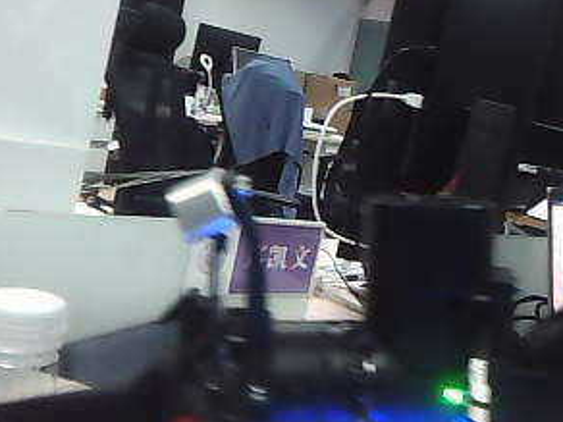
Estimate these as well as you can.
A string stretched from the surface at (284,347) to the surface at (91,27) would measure 0.6m.
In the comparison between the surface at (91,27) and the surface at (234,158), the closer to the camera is the surface at (91,27).
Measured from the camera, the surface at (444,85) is 1.3m away.
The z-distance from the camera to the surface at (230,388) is 0.4m.
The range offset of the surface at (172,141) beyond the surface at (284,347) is 2.1m.
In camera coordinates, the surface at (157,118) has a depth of 2.4m.
